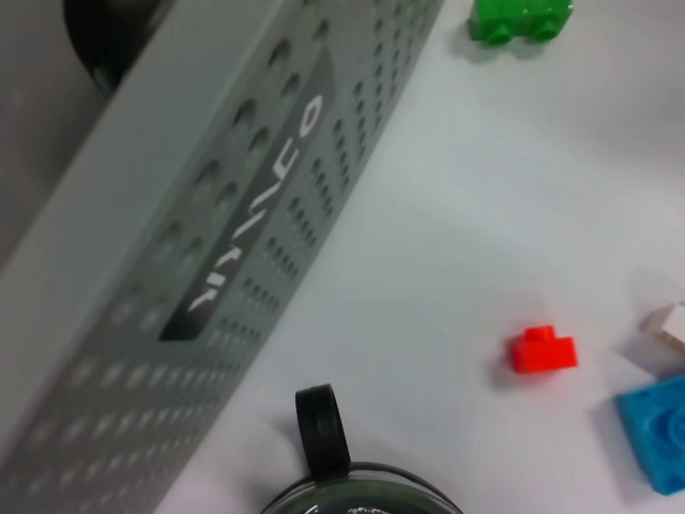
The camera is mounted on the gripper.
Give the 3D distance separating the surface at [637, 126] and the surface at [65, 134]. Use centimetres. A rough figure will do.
Roughly 20 centimetres.
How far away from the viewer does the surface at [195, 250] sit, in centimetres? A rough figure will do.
It's about 10 centimetres away.
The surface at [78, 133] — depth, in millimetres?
That's 233 millimetres.
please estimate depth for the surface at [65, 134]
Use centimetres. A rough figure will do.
23 centimetres from the camera.
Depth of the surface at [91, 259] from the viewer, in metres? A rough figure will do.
Roughly 0.06 metres from the viewpoint.
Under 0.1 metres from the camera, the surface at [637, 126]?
No
